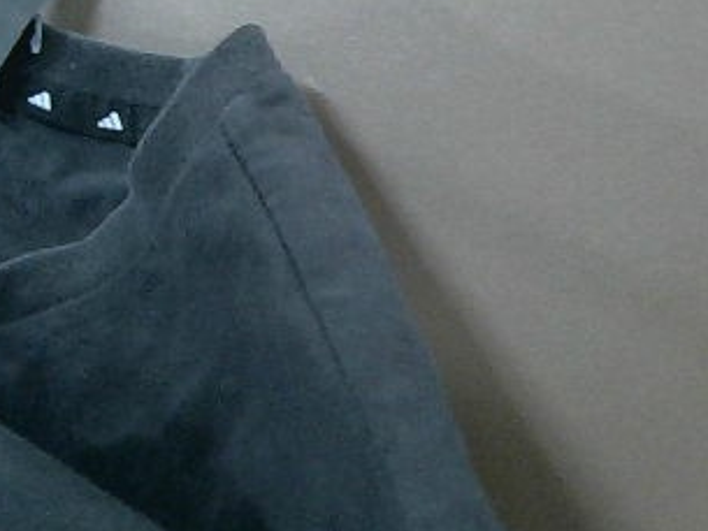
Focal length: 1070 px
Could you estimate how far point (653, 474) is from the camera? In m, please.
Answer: Approximately 0.226 meters
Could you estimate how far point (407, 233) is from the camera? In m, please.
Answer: Approximately 0.247 meters
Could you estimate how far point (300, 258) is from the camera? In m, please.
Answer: Approximately 0.213 meters
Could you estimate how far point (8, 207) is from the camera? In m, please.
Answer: Approximately 0.271 meters
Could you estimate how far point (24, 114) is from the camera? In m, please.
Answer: Approximately 0.272 meters
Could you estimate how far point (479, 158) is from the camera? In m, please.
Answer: Approximately 0.243 meters
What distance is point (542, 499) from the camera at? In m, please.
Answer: Approximately 0.232 meters
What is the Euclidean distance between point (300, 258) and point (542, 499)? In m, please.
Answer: Approximately 0.075 meters
